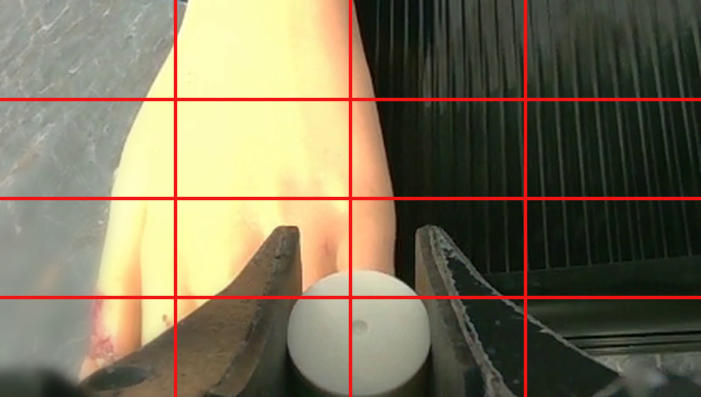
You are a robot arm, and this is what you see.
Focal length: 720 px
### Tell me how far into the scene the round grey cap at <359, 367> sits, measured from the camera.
0.106 meters, roughly.

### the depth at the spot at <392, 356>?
Close to 0.108 meters.

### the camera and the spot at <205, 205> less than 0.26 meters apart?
yes

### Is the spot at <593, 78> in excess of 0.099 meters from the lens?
yes

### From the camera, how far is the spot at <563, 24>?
About 0.188 meters.

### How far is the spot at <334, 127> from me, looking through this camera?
Looks like 0.183 meters.

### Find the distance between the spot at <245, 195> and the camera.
0.180 meters from the camera.

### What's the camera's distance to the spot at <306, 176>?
It's roughly 0.179 meters from the lens.

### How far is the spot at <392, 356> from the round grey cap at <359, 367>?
roughly 0.005 meters

